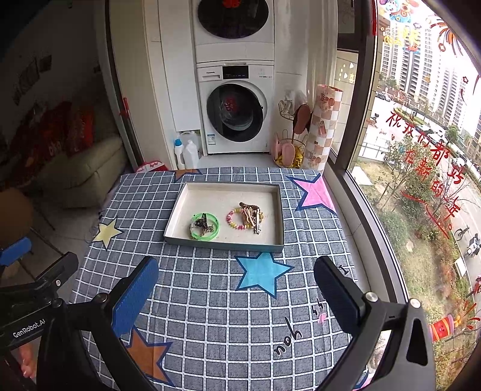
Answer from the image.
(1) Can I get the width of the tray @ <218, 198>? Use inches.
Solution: 11.9 inches
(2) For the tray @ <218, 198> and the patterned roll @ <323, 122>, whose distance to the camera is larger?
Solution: The patterned roll
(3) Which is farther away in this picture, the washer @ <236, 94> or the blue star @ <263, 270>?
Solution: The washer
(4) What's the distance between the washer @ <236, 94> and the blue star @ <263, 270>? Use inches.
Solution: 47.8 inches
